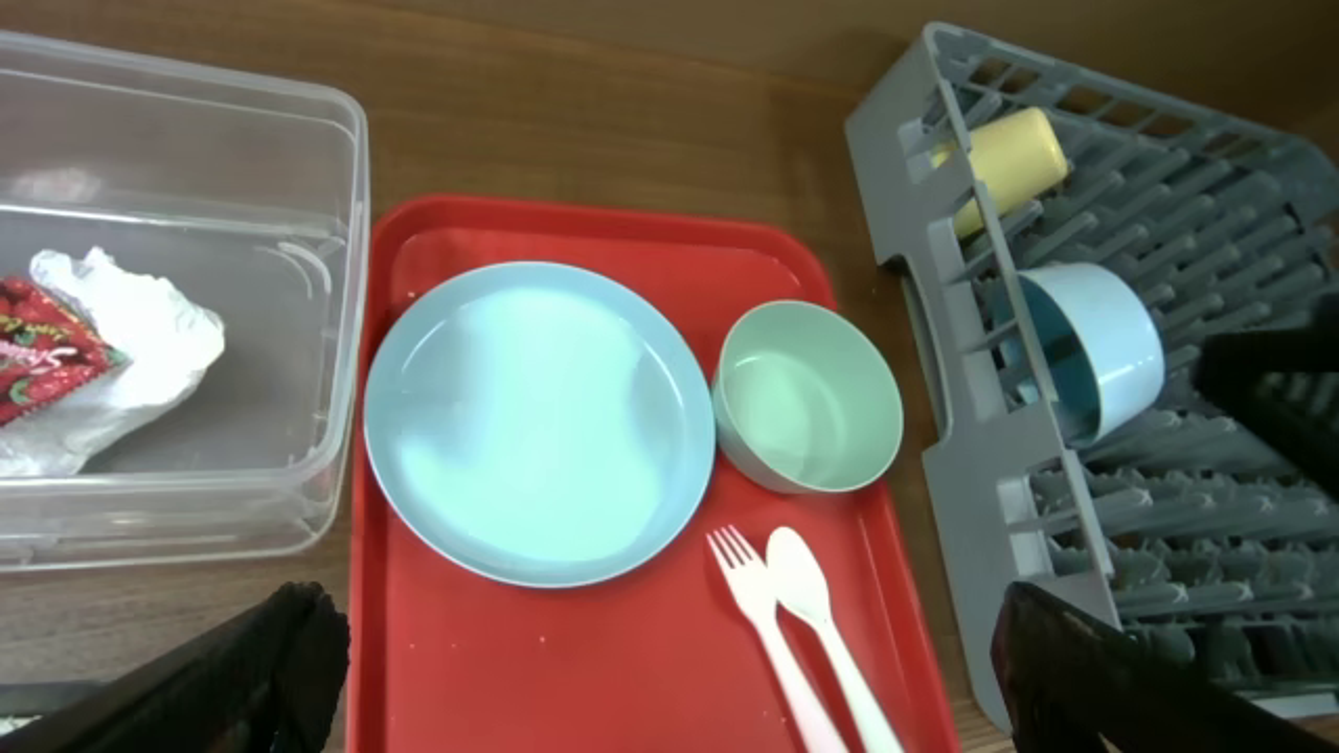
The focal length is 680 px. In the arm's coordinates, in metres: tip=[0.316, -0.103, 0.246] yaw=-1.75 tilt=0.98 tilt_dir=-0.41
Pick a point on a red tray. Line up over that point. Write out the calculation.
Red tray: pixel (616, 668)
Spot straight below the gripper: (486, 697)
Offset right in the image ≈ 0.061 m
Offset up in the image ≈ 0.015 m
Image right, in the arm's axes = (cos(yaw), sin(yaw)) = (cos(-1.75), sin(-1.75)) = (-0.178, -0.984)
Image up, in the arm's axes = (-sin(yaw), cos(yaw)) = (0.984, -0.178)
Move = offset right × image right + offset up × image up = 0.061 × (-0.178, -0.984) + 0.015 × (0.984, -0.178) = (0.004, -0.063) m
New position = tip + move = (0.316, -0.103) + (0.004, -0.063) = (0.320, -0.166) m
Distance to move = √(0.004² + (-0.063)²) = 0.063 m
Already lined up (within 0.02 m)? 0.063 ≥ 0.02, so no
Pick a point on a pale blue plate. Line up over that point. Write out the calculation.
Pale blue plate: pixel (540, 429)
Spot straight below the gripper: (486, 697)
Offset right in the image ≈ 0.013 m
Offset up in the image ≈ 0.135 m
Image right, in the arm's axes = (cos(yaw), sin(yaw)) = (cos(-1.75), sin(-1.75)) = (-0.178, -0.984)
Image up, in the arm's axes = (-sin(yaw), cos(yaw)) = (0.984, -0.178)
Move = offset right × image right + offset up × image up = 0.013 × (-0.178, -0.984) + 0.135 × (0.984, -0.178) = (0.131, -0.037) m
New position = tip + move = (0.316, -0.103) + (0.131, -0.037) = (0.447, -0.140) m
Distance to move = √(0.131² + (-0.037)²) = 0.136 m
Already lined up (within 0.02 m)? 0.136 ≥ 0.02, so no
